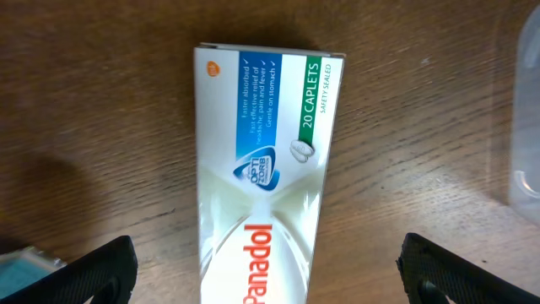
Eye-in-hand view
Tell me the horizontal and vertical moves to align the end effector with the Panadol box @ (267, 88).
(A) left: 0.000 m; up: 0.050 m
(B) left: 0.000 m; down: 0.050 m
(A) left: 0.000 m; up: 0.050 m
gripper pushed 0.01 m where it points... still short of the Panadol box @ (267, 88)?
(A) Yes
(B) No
(A) Yes
